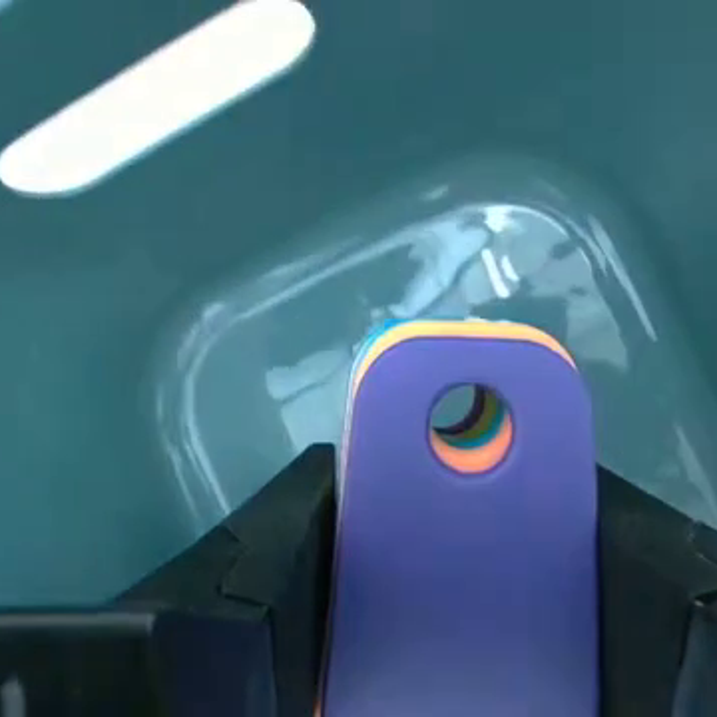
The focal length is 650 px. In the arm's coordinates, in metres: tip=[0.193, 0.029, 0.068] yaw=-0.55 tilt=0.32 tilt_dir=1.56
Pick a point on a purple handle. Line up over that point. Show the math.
Purple handle: pixel (463, 620)
Spot straight below the gripper: (432, 476)
Error right in the picture ≈ 0.006 m
Error up in the picture ≈ -0.010 m
Picture right, in the arm's axes = (cos(yaw), sin(yaw)) = (cos(-0.55), sin(-0.55)) = (0.853, -0.523)
Picture up, in the arm's axes = (-sin(yaw), cos(yaw)) = (0.523, 0.853)
Move = error right × picture right + error up × picture up = 0.006 × (0.853, -0.523) + (-0.010) × (0.523, 0.853) = (0.000, -0.012) m
Target = tip + move = (0.193, 0.029) + (0.000, -0.012) = (0.193, 0.017) m
Distance to move = √(0.000² + (-0.012)²) = 0.012 m
Already lined up (within 0.02 m)? 0.012 < 0.02, so yes
